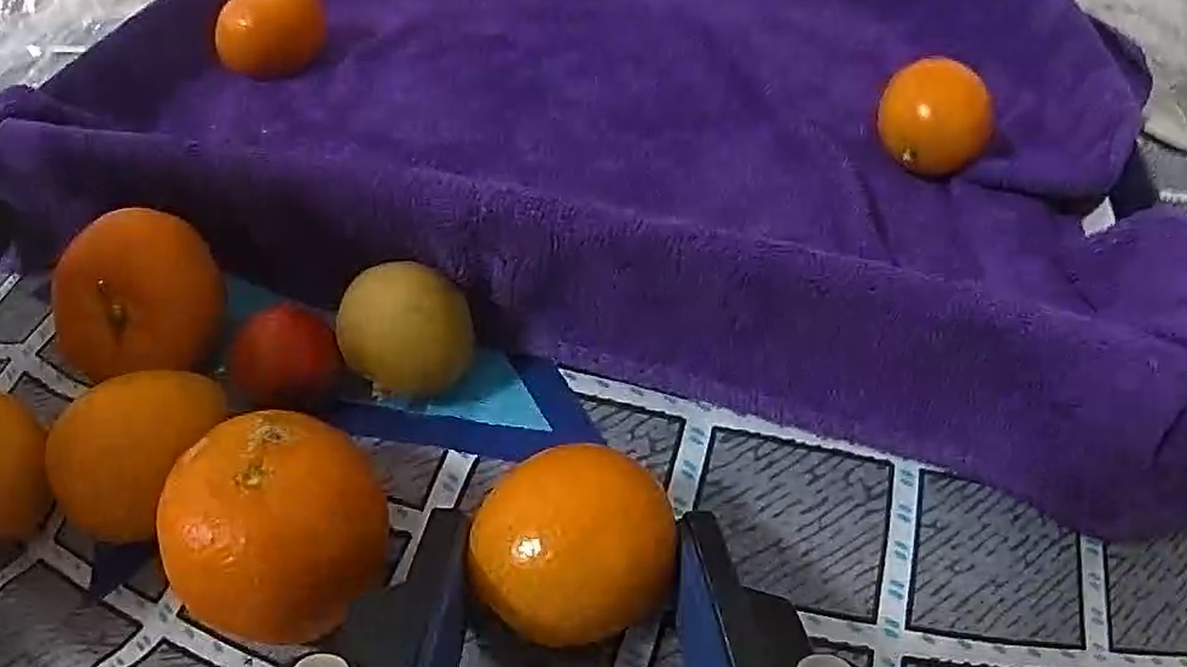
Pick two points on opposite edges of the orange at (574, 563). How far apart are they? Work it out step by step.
True span ≈ 3.1 cm
Edges: (552, 446), (590, 644)
Span in pixels = √((590 − 552)² + (644 − 446)²) = 202 px
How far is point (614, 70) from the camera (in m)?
0.23
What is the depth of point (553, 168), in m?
0.20
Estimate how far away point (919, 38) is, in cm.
24.0
